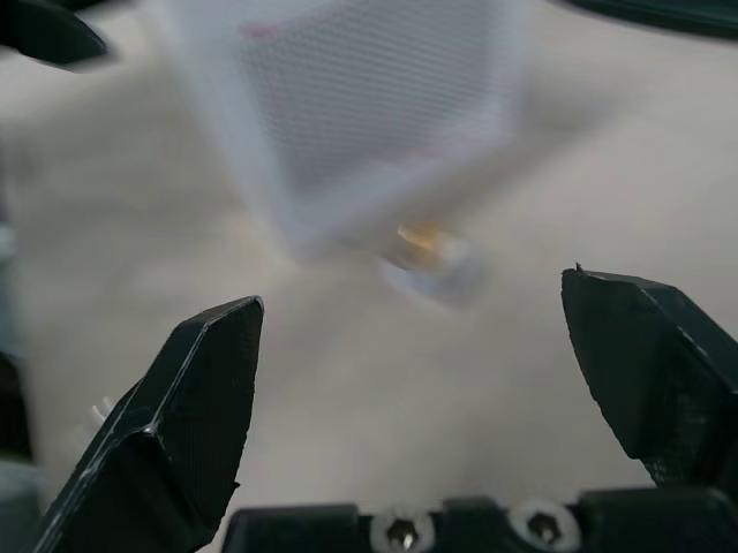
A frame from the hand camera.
**Question:** the spot at pixel (293,29) vs the spot at pixel (661,351), which is further away
A: the spot at pixel (293,29)
B: the spot at pixel (661,351)
**Answer:** A

**Question:** Using depth, how far is the spot at pixel (215,92) from the spot at pixel (316,50)?
A: 4.8 centimeters
B: 7.4 centimeters
**Answer:** A

**Question:** Pick the nearer of the spot at pixel (391,150) and the spot at pixel (194,16).
A: the spot at pixel (194,16)
B: the spot at pixel (391,150)
**Answer:** A

**Question:** At what distance from the camera does the spot at pixel (316,50) appear?
A: 19.8 centimeters
B: 37.9 centimeters
**Answer:** A

**Question:** Compare the depth of the spot at pixel (231,353) and the spot at pixel (215,92); which is closer to the camera?
A: the spot at pixel (231,353)
B: the spot at pixel (215,92)
**Answer:** A

